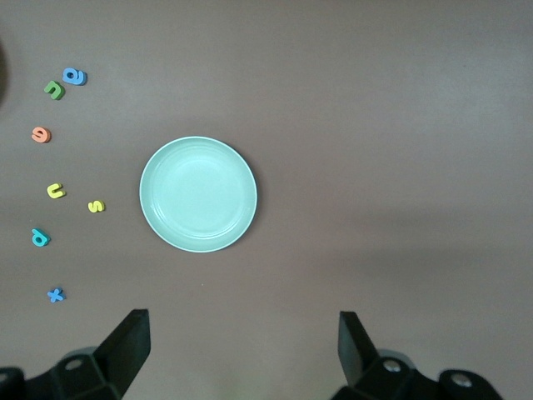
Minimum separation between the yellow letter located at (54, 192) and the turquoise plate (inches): 5.7
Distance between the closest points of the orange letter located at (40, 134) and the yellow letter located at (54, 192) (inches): 2.8
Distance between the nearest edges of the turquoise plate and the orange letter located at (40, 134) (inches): 6.9
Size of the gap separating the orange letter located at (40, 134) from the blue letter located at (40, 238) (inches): 6.1
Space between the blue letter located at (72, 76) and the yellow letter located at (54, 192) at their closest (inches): 6.8
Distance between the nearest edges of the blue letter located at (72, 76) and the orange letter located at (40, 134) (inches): 3.4
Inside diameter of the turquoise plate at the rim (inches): 7.4
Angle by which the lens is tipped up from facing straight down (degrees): 11
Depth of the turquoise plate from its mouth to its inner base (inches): 0.8
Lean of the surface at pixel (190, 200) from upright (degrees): 89
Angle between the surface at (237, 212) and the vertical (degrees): 69
